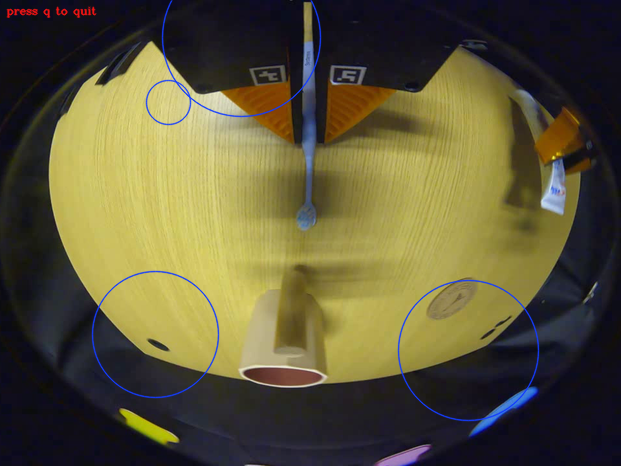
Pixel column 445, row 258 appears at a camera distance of 208 mm.
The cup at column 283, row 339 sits 117 mm from the camera.
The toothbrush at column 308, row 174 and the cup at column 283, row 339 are 133 mm apart.
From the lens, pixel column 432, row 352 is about 349 mm away.
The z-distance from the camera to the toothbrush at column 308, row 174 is 151 mm.
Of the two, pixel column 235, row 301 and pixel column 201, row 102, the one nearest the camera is pixel column 201, row 102.
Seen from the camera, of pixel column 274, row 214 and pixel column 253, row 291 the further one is pixel column 253, row 291.
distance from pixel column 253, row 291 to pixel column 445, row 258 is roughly 224 mm
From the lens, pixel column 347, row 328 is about 258 mm away.
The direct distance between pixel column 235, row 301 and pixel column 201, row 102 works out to 232 mm.
